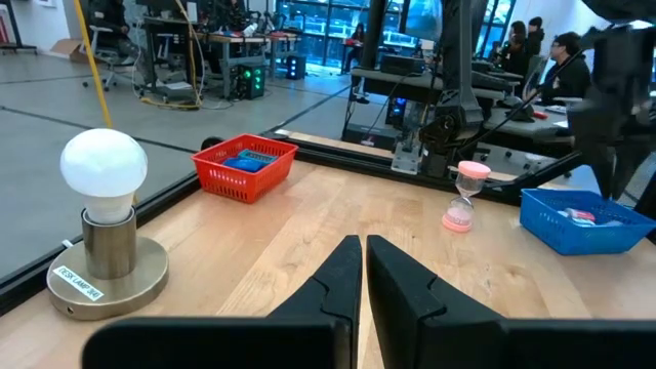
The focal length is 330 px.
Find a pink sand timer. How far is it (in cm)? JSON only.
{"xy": [473, 170], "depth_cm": 46.0}
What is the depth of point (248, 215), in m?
0.47
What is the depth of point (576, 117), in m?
0.43
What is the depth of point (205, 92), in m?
4.52
